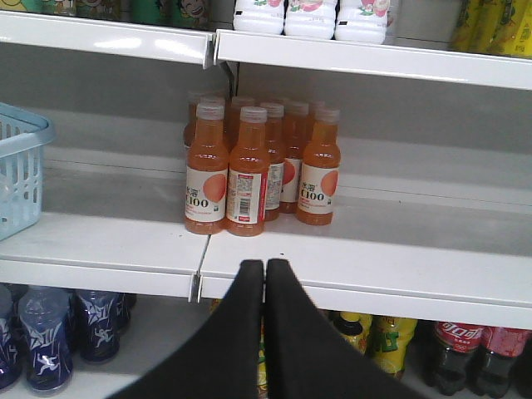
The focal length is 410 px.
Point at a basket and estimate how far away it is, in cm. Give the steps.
Pixel: (22, 126)
Opposite edges: (27, 112), (27, 226)
Size in pixels = 226 − 112 = 114 px
Actual size ≈ 16.8 cm
Depth = focal length × actual size / size in pixels = 410 × 16.8 / 114 = 60.4 cm
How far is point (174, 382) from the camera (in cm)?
6.1
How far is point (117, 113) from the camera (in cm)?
82.6
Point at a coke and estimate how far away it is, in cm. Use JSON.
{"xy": [455, 341], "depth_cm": 73.4}
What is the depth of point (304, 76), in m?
0.800
